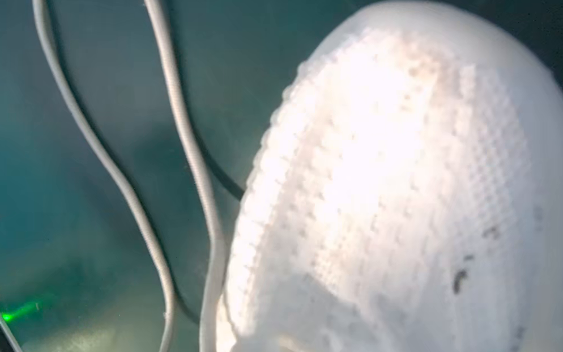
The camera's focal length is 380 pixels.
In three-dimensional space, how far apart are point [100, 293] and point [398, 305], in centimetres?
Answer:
Roughly 22.3 centimetres.
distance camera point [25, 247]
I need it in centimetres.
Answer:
Around 31.7 centimetres.
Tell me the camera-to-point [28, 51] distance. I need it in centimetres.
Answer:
Roughly 23.2 centimetres.
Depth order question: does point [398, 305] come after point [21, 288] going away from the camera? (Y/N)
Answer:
N
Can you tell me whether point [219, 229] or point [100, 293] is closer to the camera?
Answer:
Point [219, 229], by the look of it.
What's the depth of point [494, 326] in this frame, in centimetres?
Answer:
Close to 8.2 centimetres.
